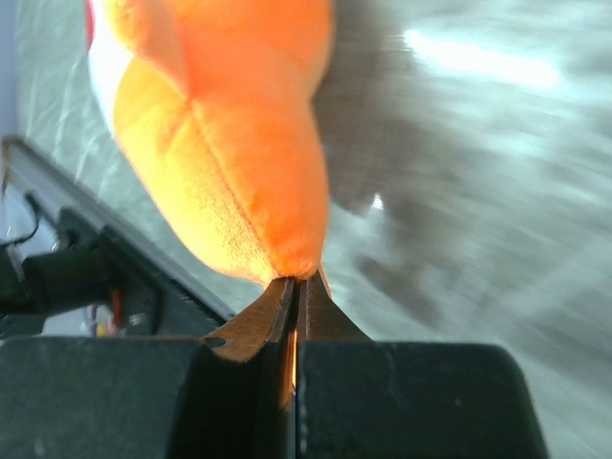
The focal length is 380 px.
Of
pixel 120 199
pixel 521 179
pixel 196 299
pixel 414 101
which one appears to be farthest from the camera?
pixel 120 199

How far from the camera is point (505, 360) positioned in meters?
0.03

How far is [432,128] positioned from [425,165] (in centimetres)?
1.8

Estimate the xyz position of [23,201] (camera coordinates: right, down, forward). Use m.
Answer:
(-0.403, -0.037, 0.516)

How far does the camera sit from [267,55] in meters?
0.14

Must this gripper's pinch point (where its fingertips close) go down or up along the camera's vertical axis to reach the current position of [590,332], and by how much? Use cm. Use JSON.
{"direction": "down", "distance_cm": 2.5}

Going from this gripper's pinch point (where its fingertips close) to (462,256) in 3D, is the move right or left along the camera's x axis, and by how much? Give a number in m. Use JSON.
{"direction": "right", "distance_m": 0.078}

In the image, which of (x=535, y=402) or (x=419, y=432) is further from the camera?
(x=535, y=402)

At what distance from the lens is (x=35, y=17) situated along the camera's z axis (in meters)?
0.42

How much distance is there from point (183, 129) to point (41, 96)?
0.44 metres

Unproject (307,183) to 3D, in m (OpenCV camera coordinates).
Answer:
(-0.002, -0.015, 0.127)

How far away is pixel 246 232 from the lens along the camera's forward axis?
0.394 feet

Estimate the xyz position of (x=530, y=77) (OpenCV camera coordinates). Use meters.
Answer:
(0.090, -0.062, 0.155)

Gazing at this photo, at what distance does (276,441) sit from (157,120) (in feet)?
0.34

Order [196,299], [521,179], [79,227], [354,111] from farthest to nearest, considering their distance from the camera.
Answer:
[79,227] → [196,299] → [354,111] → [521,179]

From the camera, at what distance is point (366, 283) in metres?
0.22

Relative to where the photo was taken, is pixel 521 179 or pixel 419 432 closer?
pixel 419 432

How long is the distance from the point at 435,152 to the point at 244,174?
10.4cm

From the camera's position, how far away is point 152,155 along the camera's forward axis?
0.13 meters

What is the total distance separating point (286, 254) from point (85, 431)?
0.09 metres

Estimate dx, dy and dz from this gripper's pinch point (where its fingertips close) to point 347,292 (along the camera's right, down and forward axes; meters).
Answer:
(0.026, 0.020, 0.076)

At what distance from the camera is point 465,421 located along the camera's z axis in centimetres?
2.9

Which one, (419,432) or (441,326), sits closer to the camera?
(419,432)

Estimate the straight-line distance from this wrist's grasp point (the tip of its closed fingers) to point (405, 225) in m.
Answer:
0.07

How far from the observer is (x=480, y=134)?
6.65 inches

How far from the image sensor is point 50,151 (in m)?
0.45

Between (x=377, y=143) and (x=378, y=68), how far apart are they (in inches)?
1.50
